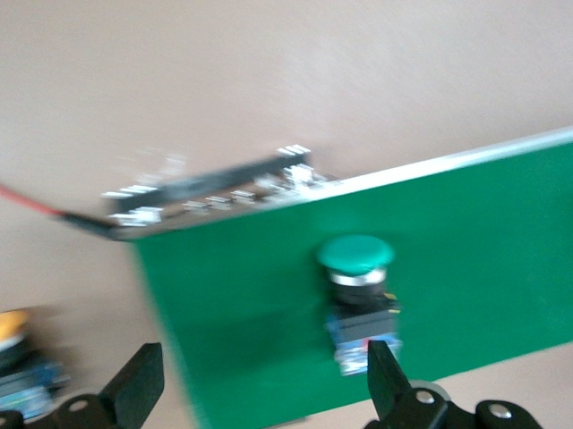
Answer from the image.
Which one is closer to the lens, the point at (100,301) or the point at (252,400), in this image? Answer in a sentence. The nearer one is the point at (252,400).
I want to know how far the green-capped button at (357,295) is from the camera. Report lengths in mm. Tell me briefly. Close to 205 millimeters.
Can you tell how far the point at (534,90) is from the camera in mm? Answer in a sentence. Its depth is about 278 millimeters.
